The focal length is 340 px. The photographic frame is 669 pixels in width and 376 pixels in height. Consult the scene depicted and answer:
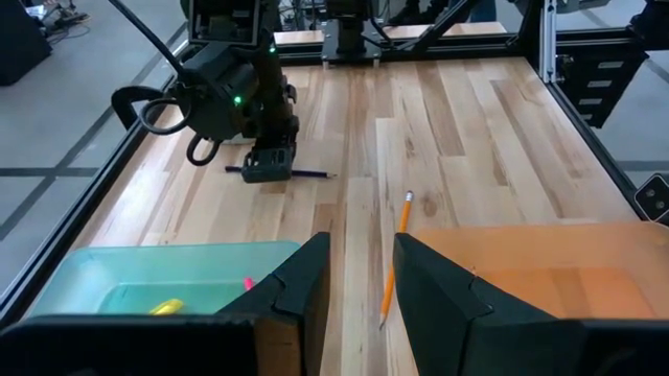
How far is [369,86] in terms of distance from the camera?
66.7cm

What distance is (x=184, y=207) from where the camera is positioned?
1.567 ft

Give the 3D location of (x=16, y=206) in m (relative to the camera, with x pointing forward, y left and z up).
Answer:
(1.777, 1.700, -0.081)

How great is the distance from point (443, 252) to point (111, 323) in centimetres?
35.5

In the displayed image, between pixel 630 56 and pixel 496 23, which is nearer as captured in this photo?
pixel 630 56

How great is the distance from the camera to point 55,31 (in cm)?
355.0

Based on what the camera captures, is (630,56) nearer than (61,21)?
Yes

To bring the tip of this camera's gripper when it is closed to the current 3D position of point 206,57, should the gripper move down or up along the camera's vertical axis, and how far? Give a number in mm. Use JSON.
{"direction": "up", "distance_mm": 138}

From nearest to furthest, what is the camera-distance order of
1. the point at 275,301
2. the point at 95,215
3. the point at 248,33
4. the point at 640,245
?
the point at 275,301 < the point at 248,33 < the point at 640,245 < the point at 95,215

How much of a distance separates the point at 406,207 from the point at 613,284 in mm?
233

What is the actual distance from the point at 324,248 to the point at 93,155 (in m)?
2.452

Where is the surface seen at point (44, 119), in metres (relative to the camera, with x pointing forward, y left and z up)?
(2.385, 2.082, 0.509)

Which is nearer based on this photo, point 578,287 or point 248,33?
point 248,33

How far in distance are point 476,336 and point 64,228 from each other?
21.59 inches

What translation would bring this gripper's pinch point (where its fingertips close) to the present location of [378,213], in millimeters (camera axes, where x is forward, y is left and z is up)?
(336, -45, -11)

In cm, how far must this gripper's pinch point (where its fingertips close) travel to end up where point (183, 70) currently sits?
26.4

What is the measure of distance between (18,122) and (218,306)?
2.988 metres

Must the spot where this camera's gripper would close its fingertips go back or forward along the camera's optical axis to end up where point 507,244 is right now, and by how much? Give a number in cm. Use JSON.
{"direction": "forward", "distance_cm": 23.9}

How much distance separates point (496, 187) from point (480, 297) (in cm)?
44.0

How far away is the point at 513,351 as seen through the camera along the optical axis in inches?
1.84

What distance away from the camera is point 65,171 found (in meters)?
1.944

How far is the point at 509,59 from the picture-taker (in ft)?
2.302

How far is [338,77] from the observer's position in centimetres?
69.8

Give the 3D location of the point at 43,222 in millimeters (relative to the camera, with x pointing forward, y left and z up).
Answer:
(1675, 1467, -160)

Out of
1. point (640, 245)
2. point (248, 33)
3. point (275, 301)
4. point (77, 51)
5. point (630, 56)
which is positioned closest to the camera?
point (275, 301)

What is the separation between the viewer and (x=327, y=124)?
58.9 centimetres

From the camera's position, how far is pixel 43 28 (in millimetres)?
3458
